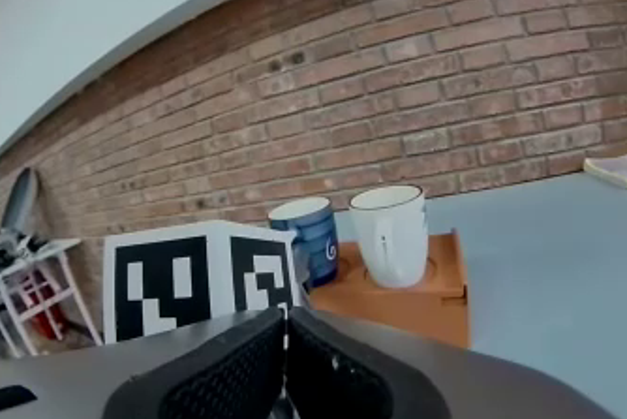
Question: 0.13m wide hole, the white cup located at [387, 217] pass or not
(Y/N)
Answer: Y

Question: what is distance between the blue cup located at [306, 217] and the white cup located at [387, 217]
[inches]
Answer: 3.4in

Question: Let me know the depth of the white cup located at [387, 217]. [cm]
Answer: 25.1cm

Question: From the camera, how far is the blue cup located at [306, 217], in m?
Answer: 0.303m

